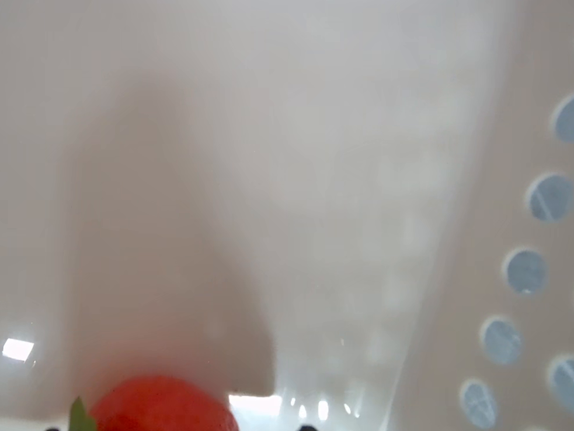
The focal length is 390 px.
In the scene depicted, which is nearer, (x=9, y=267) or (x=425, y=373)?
(x=9, y=267)

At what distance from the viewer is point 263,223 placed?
100 mm

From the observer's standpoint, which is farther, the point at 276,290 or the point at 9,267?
the point at 276,290

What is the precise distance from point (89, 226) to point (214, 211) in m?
0.031

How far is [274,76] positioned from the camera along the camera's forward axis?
0.308 ft

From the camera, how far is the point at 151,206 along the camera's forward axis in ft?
0.296

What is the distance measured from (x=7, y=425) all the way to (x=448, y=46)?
0.142 meters

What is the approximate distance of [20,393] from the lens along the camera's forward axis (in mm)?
87

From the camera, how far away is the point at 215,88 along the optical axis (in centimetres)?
9.0

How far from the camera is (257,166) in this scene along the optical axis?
0.317 feet

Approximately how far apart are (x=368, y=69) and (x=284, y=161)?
0.090 feet

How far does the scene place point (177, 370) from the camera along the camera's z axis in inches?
3.95

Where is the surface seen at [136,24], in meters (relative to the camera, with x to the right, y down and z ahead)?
(-0.033, -0.039, 0.082)

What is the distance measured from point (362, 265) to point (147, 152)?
0.204 feet

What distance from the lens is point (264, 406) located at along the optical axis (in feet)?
0.362

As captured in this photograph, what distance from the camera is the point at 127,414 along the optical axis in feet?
0.265

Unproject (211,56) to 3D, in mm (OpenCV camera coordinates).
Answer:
(-18, -34, 88)

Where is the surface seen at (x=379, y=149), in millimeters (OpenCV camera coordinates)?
(21, -15, 106)

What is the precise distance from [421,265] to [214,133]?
2.56 inches

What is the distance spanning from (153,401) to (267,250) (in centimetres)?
4.4
